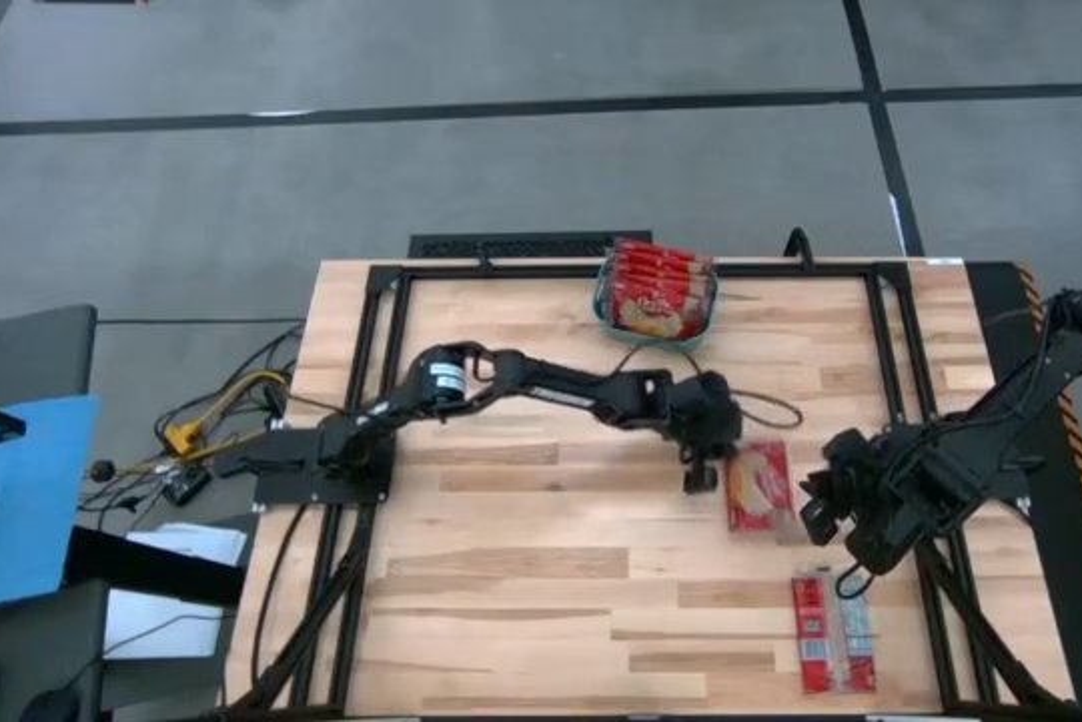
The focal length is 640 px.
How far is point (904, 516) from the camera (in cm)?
70.4
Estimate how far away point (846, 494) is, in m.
0.818
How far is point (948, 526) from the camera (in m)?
0.694
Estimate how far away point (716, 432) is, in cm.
93.6
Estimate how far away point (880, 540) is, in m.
0.694
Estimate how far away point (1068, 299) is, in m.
0.723
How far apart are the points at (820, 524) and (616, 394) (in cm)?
30.6
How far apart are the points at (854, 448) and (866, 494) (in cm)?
5.8
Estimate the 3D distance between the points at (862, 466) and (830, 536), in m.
0.097
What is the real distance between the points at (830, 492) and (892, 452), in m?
0.110
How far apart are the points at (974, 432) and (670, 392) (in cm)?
37.7
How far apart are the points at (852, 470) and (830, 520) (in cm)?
7.0
